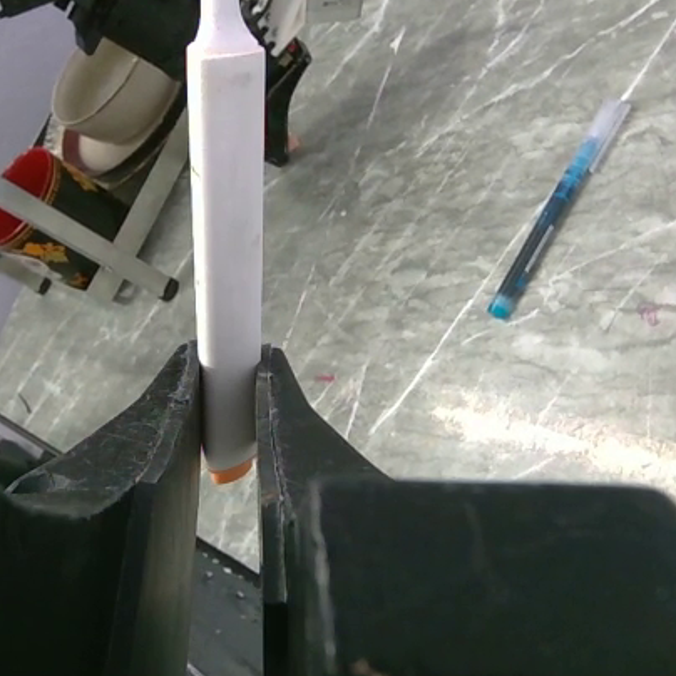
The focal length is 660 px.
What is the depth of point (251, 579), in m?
0.410
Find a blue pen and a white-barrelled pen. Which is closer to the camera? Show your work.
Blue pen: at (611, 117), depth ≈ 37.2 cm
White-barrelled pen: at (228, 67), depth ≈ 10.0 cm
Compare the depths: 10.0 < 37.2
Closer to the camera: white-barrelled pen
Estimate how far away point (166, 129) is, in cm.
66.7
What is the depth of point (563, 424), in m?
0.322
